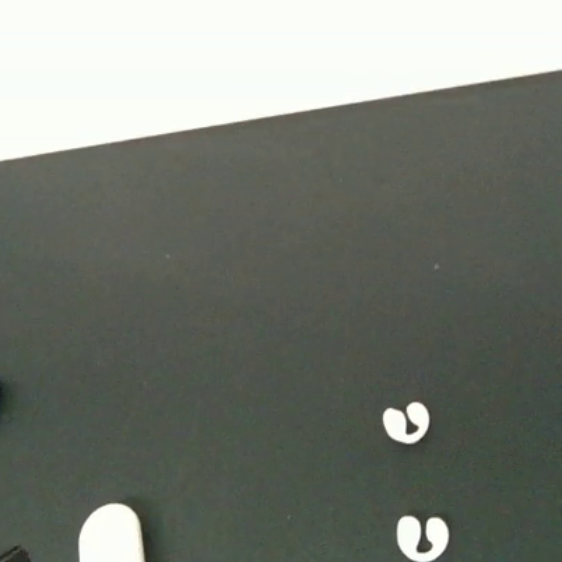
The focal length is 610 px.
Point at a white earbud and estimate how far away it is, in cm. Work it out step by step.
Location: (394, 418)
Opposite edges: (383, 423), (428, 423)
Size in the image = 428 − 383 = 45 px
Real size ≈ 2.7 cm
Distance = focal length × real size ÷ size in the image = 610 × 2.7 ÷ 45 = 36.6 cm
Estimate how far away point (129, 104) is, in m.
0.71
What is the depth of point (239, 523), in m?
0.38
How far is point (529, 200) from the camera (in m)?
0.48
